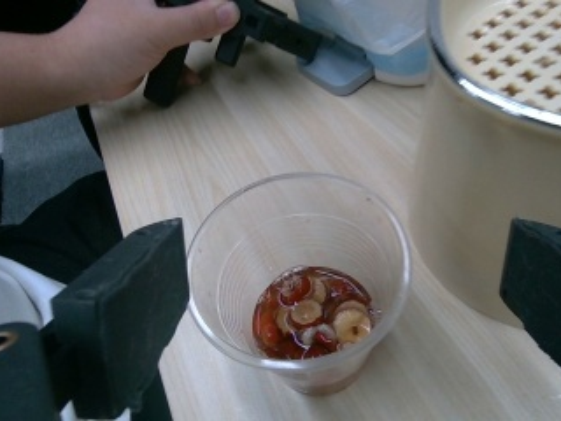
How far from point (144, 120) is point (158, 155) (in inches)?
1.92

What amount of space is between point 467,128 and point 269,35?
0.20m

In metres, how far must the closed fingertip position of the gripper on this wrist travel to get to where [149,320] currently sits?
0.06

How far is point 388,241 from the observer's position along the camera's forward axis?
14.5cm

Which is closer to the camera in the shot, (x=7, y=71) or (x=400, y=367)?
(x=400, y=367)

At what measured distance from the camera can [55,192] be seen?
4.064ft

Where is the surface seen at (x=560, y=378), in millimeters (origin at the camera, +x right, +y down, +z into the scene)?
(129, 77, 165)

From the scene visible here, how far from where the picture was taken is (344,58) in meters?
0.32

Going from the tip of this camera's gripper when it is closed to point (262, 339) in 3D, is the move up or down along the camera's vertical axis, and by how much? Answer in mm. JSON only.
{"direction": "down", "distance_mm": 53}

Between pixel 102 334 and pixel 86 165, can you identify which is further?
pixel 86 165

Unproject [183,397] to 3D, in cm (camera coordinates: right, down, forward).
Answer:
(-4.8, 9.2, 19.2)

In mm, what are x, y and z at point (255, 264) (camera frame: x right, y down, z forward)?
(-11, 25, 176)

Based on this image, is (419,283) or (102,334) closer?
(102,334)

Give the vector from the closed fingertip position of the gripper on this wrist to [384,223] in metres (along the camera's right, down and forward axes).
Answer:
(0.022, -0.001, 0.031)

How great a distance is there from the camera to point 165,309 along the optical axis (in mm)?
82

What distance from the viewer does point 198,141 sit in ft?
1.00

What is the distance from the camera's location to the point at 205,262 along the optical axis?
152mm

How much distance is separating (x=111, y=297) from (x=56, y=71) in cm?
26.0

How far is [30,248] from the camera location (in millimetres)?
348

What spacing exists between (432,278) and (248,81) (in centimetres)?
23.2

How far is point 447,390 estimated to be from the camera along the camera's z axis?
0.17m

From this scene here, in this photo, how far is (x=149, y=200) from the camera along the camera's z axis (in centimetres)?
27.5

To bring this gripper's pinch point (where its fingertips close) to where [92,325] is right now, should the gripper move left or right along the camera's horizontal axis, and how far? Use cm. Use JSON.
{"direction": "left", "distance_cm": 4.7}

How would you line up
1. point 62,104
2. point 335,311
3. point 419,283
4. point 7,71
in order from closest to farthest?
point 335,311
point 419,283
point 7,71
point 62,104

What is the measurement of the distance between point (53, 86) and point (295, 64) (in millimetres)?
190

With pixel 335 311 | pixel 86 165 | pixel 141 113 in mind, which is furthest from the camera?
pixel 86 165
